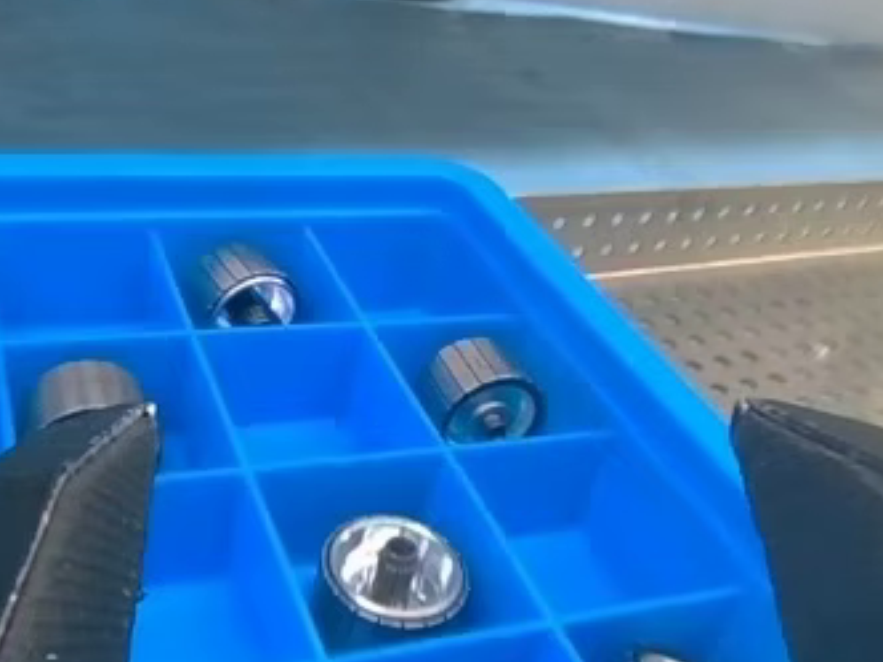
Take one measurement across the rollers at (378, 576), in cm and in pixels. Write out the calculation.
Real span ~ 3.2 cm
Opposite edges: (323, 576), (466, 576)
Span in pixels = 466 - 323 = 143 px
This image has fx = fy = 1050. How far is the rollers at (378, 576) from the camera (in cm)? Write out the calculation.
Depth = focal length * real span / span in pixels = 1050 * 3.2 / 143 = 23.5 cm
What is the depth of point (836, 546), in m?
0.085
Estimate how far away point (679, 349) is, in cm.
38.3
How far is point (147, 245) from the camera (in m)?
0.303
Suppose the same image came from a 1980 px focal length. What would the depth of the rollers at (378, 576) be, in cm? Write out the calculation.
Depth = focal length * real span / span in pixels = 1980 * 3.2 / 143 = 44.3 cm
